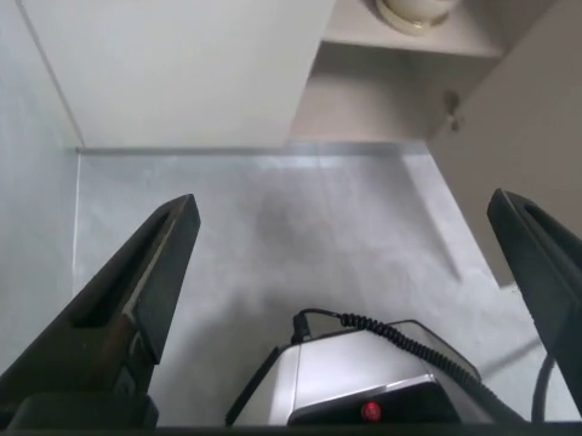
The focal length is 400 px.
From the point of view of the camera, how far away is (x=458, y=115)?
87.6 centimetres

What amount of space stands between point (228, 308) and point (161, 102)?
0.393m

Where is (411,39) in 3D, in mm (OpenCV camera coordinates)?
(193, -286, 621)

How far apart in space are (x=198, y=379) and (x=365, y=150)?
2.128 feet

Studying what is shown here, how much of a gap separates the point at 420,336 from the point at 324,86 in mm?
576

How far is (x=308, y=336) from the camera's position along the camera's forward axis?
0.621m

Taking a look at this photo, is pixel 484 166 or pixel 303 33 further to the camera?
pixel 484 166

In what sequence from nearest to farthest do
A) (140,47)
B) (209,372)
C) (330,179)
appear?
(140,47) → (209,372) → (330,179)

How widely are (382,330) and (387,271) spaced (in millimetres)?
289

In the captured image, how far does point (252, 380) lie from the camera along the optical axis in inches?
23.31

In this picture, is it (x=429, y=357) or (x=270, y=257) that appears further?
(x=270, y=257)

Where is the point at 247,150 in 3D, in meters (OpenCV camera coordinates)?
(-0.094, -0.150, 0.896)

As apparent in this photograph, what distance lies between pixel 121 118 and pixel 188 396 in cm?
49.2

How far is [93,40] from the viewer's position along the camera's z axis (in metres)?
0.527

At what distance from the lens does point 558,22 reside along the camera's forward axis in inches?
25.51

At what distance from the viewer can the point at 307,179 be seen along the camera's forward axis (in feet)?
3.083

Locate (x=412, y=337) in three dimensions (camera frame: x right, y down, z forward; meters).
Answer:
(0.202, 0.198, 0.637)

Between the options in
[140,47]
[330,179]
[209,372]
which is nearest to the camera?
[140,47]

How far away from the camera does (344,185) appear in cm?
96.0

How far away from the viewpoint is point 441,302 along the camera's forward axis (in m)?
0.896

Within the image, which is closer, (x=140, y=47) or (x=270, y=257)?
(x=140, y=47)

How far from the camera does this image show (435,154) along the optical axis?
0.965m

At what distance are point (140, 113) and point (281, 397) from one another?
1.649ft
